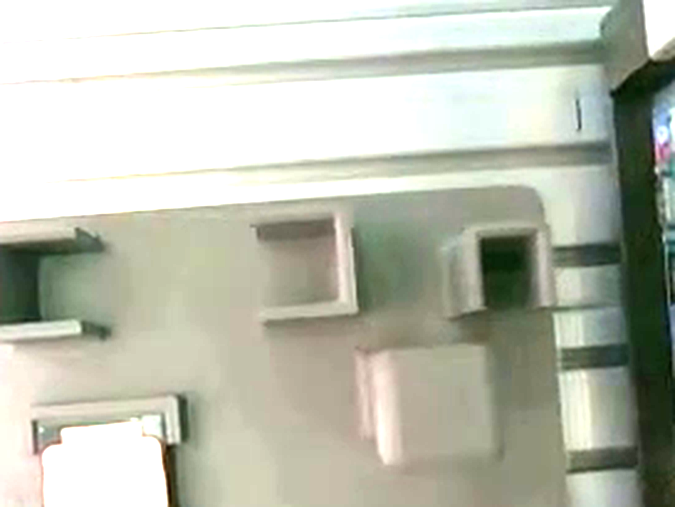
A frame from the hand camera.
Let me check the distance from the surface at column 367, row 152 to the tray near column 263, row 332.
8.1 centimeters
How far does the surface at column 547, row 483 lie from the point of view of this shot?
36.9 centimeters
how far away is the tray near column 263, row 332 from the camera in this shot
36.8 centimeters
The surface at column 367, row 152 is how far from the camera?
38.5 centimeters
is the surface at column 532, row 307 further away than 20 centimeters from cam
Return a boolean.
True
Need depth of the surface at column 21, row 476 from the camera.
35.6 centimeters
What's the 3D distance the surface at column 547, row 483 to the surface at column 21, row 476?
19.8 centimeters
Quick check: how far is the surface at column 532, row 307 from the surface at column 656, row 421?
6.2 centimeters
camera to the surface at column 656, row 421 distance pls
36.3 centimeters
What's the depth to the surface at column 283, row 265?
37.0 centimeters
